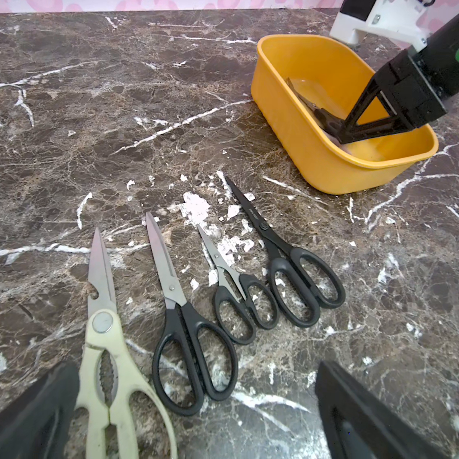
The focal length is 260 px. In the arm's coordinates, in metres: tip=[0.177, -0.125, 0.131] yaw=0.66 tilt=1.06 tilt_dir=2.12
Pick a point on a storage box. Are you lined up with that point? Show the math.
Storage box: pixel (287, 130)
Spot straight below the gripper: (167, 390)
Error right in the picture: about 0.133 m
Error up in the picture: about 0.265 m
Picture right, in the arm's axes = (cos(yaw), sin(yaw)) = (cos(0.66), sin(0.66)) = (0.790, 0.613)
Picture up, in the arm's axes = (-sin(yaw), cos(yaw)) = (-0.613, 0.790)
Move = error right * picture right + error up * picture up = 0.133 * (0.790, 0.613) + 0.265 * (-0.613, 0.790) = (-0.057, 0.291) m
Goal = tip + move = (0.177, -0.125) + (-0.057, 0.291) = (0.120, 0.166) m
Length of the move = sqrt((-0.057)^2 + 0.291^2) = 0.297 m
Lined up (within 0.02 m)? 0.297 >= 0.02, so no
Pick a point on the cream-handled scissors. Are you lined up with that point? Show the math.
Cream-handled scissors: pixel (100, 330)
Spot straight below the gripper: (167, 390)
Error right in the picture: about -0.055 m
Error up in the picture: about 0.037 m
Picture right, in the arm's axes = (cos(yaw), sin(yaw)) = (cos(0.66), sin(0.66)) = (0.790, 0.613)
Picture up, in the arm's axes = (-sin(yaw), cos(yaw)) = (-0.613, 0.790)
Move = error right * picture right + error up * picture up = -0.055 * (0.790, 0.613) + 0.037 * (-0.613, 0.790) = (-0.066, -0.004) m
Goal = tip + move = (0.177, -0.125) + (-0.066, -0.004) = (0.111, -0.129) m
Length of the move = sqrt((-0.066)^2 + (-0.004)^2) = 0.066 m
Lined up (within 0.02 m)? 0.066 >= 0.02, so no
